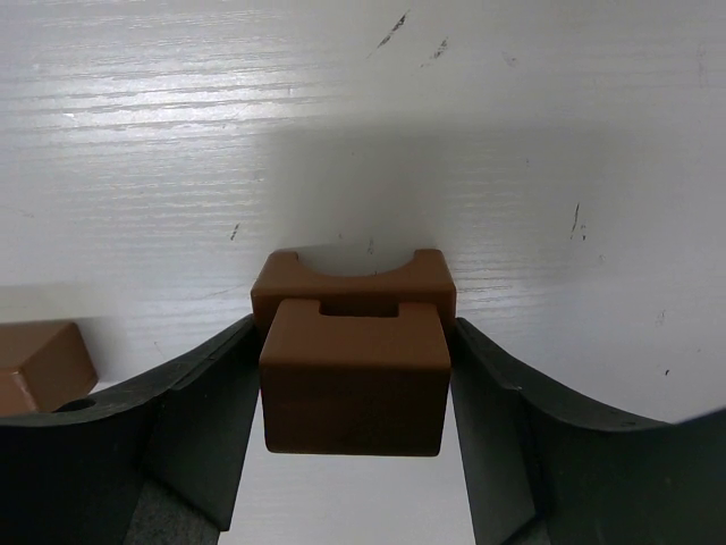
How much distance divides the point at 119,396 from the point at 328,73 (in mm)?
101

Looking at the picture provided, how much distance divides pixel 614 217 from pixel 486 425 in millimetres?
94

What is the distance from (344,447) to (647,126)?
0.13 meters

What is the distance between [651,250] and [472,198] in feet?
0.22

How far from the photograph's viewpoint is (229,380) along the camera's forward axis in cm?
11.2

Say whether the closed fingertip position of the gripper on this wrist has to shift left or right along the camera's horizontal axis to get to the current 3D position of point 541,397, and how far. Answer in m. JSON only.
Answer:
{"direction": "right", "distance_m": 0.037}

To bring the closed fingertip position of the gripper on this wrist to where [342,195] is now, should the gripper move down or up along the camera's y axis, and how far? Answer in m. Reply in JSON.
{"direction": "up", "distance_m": 0.043}

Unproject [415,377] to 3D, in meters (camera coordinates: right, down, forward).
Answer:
(0.010, 0.026, 0.107)

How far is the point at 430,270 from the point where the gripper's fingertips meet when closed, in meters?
0.03

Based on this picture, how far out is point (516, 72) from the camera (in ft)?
0.43

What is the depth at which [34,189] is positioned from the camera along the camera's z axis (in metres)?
0.14

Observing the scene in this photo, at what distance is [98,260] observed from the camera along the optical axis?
6.07 inches

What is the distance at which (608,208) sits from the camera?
149 millimetres

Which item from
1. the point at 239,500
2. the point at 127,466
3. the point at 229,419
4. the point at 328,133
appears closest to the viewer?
the point at 127,466

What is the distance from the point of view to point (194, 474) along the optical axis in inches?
3.59

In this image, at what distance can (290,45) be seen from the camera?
0.419 ft

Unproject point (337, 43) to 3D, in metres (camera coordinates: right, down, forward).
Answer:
(-0.010, -0.065, 0.128)

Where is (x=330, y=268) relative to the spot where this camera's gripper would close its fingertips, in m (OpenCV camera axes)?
(-0.009, -0.019, 0.008)

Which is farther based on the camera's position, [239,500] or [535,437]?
[239,500]

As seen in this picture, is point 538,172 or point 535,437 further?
point 538,172

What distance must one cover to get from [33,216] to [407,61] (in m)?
0.13

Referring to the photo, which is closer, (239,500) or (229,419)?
(229,419)

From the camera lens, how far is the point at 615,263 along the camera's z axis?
0.518 feet

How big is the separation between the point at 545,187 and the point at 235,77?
0.338 feet

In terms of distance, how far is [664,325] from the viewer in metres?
0.17

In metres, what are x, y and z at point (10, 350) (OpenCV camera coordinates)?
(-0.122, 0.027, 0.148)

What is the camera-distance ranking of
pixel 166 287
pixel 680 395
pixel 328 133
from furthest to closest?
pixel 680 395
pixel 166 287
pixel 328 133
